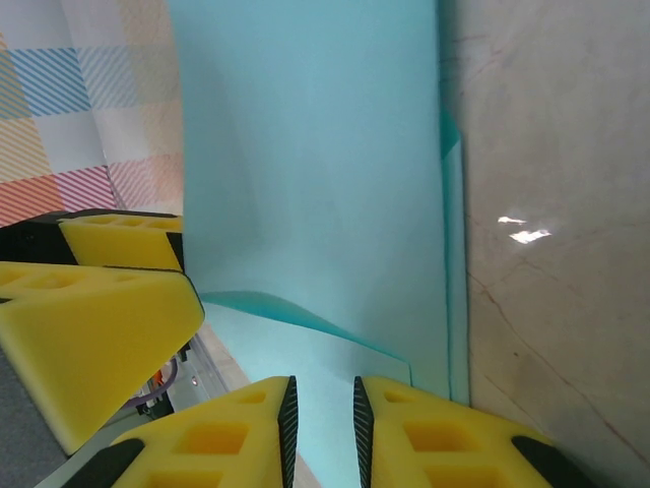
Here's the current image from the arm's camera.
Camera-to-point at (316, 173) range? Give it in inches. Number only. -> 3.4
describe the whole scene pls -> A light-teal sheet, folded over itself, lies across the middle of the view on a shiny beige surface with reddish veins. Two yellow gripper fingers with black ridged tips come in from the bottom, and more yellow and black gripper-like parts are on the left. A patterned material with colored striped squares is in the upper left.
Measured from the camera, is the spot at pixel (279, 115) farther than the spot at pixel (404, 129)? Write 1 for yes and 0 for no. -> 1
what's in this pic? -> A folded light-teal sheet lies on a glossy marble-look surface, with yellow gripper fingers around it.
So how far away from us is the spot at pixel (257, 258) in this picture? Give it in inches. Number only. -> 4.7
